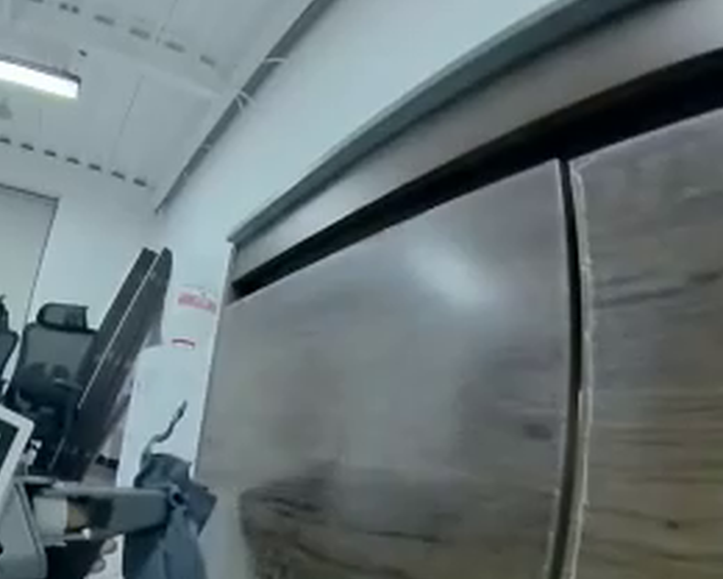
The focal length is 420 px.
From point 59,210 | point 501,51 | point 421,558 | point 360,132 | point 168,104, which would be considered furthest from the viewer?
point 59,210

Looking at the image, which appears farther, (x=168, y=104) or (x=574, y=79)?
(x=168, y=104)

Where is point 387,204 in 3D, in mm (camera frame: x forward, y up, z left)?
(297, 58, -18)

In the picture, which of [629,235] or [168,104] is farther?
[168,104]

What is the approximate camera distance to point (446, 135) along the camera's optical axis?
0.873 feet

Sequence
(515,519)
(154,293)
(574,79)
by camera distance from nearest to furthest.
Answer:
(515,519), (574,79), (154,293)

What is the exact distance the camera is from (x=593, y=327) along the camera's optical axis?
16.4 cm

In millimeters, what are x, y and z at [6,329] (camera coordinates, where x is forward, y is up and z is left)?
(2020, -124, 2159)

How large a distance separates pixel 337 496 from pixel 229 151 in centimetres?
275.5

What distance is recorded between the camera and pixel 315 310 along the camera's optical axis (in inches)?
12.61

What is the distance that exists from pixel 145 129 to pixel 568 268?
3627 mm

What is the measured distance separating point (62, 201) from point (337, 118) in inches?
116.82

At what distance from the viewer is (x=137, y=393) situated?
1583 mm

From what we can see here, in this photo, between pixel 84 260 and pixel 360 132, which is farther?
pixel 84 260

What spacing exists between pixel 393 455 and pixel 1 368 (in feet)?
9.155

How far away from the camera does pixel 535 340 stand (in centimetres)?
18.2

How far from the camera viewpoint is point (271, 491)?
0.942 ft

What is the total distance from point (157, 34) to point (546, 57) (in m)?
2.895

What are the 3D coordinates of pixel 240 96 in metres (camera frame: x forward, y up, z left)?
(2.660, 1.287, 0.732)

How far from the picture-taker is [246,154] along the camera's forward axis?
7.669 ft

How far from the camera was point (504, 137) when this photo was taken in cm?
23.0

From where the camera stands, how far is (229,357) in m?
0.412

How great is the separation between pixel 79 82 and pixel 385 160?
113.53 inches
